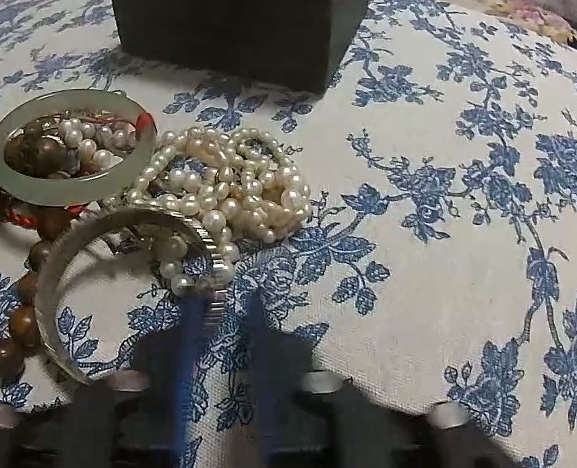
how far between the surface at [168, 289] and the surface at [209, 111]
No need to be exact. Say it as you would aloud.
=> ten centimetres
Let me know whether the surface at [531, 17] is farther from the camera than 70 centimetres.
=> yes
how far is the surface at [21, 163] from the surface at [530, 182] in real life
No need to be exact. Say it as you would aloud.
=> twenty-three centimetres
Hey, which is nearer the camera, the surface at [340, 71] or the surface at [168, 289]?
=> the surface at [168, 289]
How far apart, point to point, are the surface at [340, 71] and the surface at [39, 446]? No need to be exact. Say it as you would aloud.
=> twenty-two centimetres
